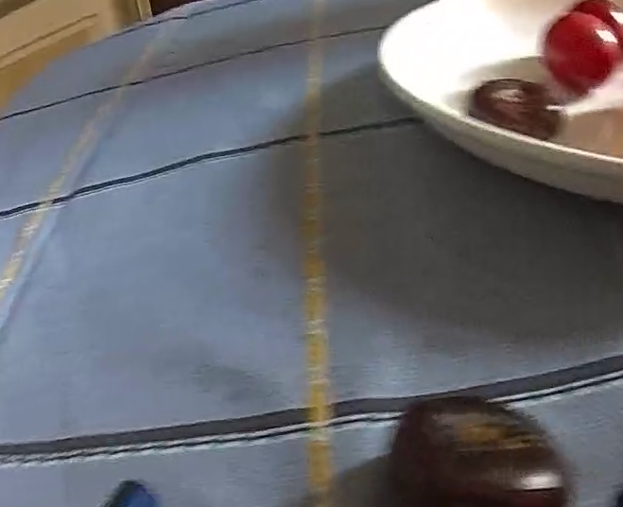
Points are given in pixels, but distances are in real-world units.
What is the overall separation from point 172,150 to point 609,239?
230 millimetres

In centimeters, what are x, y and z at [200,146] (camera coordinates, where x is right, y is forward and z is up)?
(-6.1, 31.3, 5.9)

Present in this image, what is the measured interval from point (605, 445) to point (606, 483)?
0.01 m

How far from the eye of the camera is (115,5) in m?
1.05

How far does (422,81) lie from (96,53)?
414mm

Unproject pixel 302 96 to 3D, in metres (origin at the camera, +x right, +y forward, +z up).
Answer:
(-0.007, 0.335, 0.093)

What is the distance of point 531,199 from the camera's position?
0.22m

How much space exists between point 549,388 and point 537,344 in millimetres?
16

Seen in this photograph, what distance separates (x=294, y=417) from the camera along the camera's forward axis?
163 millimetres

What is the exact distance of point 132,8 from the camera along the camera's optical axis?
1056mm

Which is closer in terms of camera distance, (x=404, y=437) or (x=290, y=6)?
(x=404, y=437)

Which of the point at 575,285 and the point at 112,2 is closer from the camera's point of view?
the point at 575,285

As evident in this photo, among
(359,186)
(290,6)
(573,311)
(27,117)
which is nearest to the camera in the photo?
(573,311)

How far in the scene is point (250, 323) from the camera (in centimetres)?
19.8

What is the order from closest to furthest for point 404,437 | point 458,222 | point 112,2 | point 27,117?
point 404,437 < point 458,222 < point 27,117 < point 112,2

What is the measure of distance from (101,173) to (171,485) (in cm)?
21.8

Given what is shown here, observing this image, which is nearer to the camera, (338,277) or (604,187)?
(604,187)

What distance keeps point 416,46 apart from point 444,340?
0.574ft

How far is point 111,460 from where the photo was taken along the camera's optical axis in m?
0.17

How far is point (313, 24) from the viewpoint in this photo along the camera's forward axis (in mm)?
450

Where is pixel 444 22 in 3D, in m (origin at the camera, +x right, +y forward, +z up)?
(0.072, 0.309, 0.134)

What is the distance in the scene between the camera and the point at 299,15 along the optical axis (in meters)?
0.48

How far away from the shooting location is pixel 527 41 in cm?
31.7
